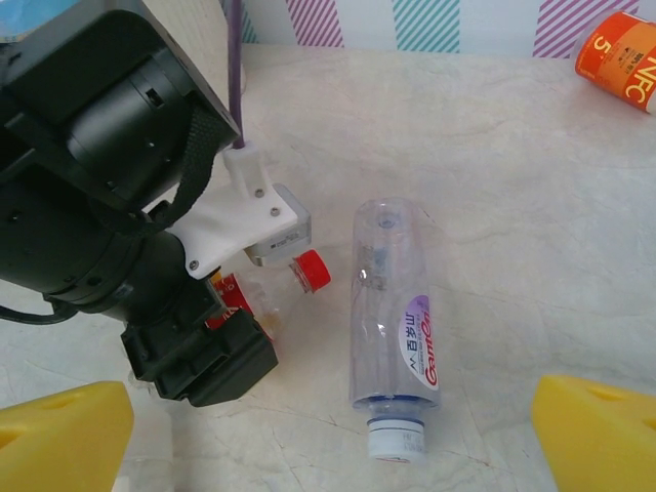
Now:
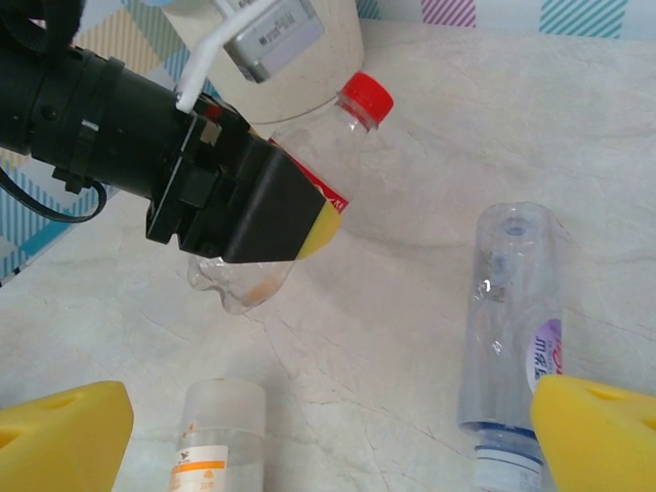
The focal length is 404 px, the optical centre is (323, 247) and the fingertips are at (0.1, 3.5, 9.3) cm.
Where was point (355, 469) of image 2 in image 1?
[266, 472]
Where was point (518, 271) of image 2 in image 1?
[392, 259]
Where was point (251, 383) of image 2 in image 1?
[156, 411]
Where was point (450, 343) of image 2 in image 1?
[342, 335]
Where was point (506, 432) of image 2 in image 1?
[392, 402]
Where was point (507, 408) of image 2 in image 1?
[388, 379]
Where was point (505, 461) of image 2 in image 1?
[391, 428]
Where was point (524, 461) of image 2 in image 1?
[407, 424]
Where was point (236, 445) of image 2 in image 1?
[140, 474]
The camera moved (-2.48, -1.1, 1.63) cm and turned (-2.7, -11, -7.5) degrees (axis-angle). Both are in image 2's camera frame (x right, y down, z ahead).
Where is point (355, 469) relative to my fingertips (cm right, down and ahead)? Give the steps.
Match in image 1: (266, 472)
Lens distortion: small
Corrected for the turn = (266, 472) rotated by (2.7, 11, 7.5) degrees = (318, 441)
Parallax in x = 318 - 355 = -37 px
Pixels from centre = 318 - 323 = -5 px
Depth = (focal length * move right - pixels from centre * move ahead) / parallax = (404 * (-2.48) - (-5) * 1.63) / (-37) = (-1001.92 - (-8.15)) / (-37) = -993.77 / (-37) = 26.9 cm
Right of the camera: about 2.1 cm
Down from the camera: about 15.0 cm
From the fingertips = (right, down, depth) - fingertips = (2.1, 15.0, 26.9) - (0.1, 3.5, 9.3) = (2.0, 11.5, 17.6) cm
If I closed now, would that point be between the fingertips? no
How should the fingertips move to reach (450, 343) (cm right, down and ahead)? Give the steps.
Match in image 1: (342, 335)
Lens distortion: small
Corrected for the turn = (342, 335) rotated by (2.7, 11, 7.5) degrees = (410, 324)
Parallax in x = 410 - 450 = -40 px
Pixels from centre = 410 - 323 = 87 px
Depth = (focal length * move right - pixels from centre * move ahead) / parallax = (404 * (-2.48) - 87 * 1.63) / (-40) = (-1001.92 - 141.81) / (-40) = -1143.73 / (-40) = 28.6 cm
Right of the camera = (x - centre x) * depth / focal length = (450 - 323) * 28.6 / 404 = 9.0 cm
Down from the camera = (y - centre y) * depth / focal length = (343 - 247) * 28.6 / 404 = 6.8 cm
From the fingertips = (right, down, depth) - fingertips = (9.0, 6.8, 28.6) - (0.1, 3.5, 9.3) = (8.9, 3.3, 19.3) cm
If I closed now, would that point be between the fingertips? no
